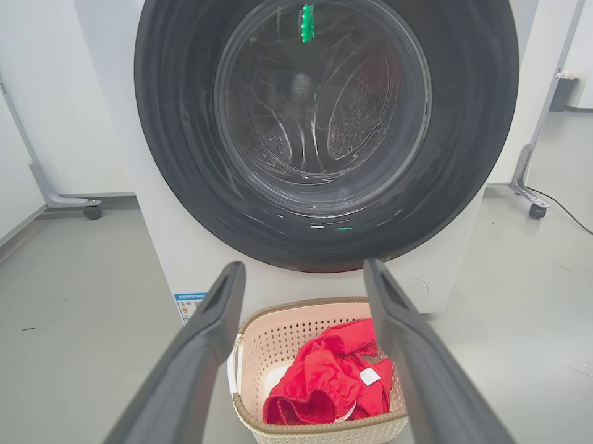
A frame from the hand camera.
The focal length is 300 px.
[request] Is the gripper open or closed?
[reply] It is open.
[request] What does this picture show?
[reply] A two-fingered gripper reaches toward a basket of red fabric on the floor in front of a white front-loading washing machine or dryer.
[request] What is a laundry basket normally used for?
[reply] It is used for holding and carrying clothes before or after they are washed.
[request] At what distance from the camera does the surface at (378,76) appear?
[reply] roughly 419 millimeters
[request] Report the depth value at the surface at (139,364).
[reply] roughly 579 millimeters
[request] Looking at this photo, what's the depth of the surface at (117,272)?
[reply] roughly 812 millimeters
[request] Please report the distance between the lens and the drum located at (325,111).
[reply] roughly 455 millimeters
